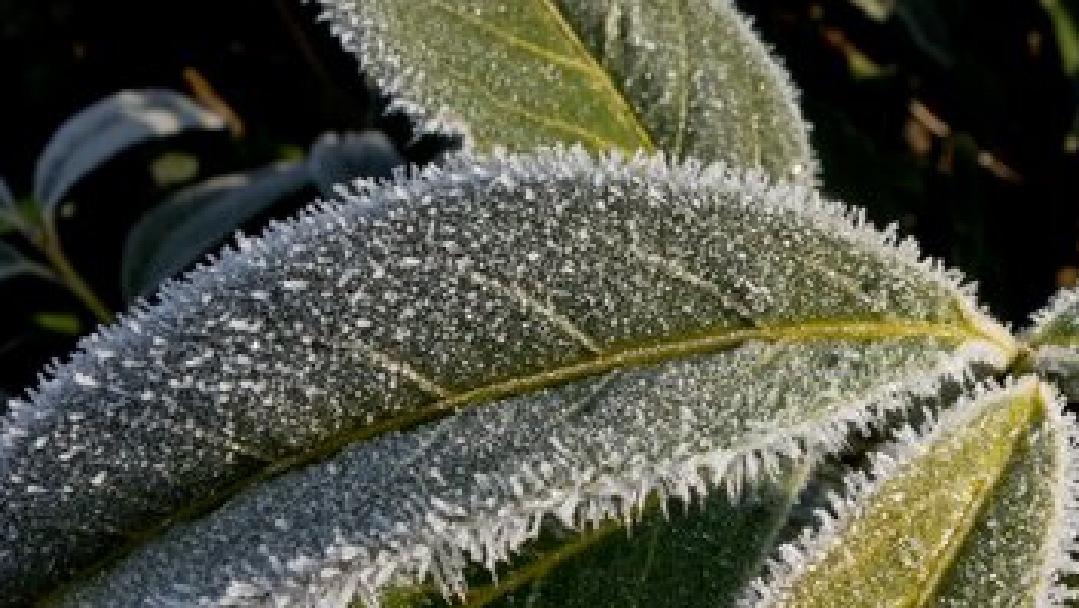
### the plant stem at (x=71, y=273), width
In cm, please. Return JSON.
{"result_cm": 0.2}

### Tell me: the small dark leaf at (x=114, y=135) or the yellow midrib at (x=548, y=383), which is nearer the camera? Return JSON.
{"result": "yellow midrib"}

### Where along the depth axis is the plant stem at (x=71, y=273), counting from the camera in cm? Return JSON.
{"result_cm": 37.4}

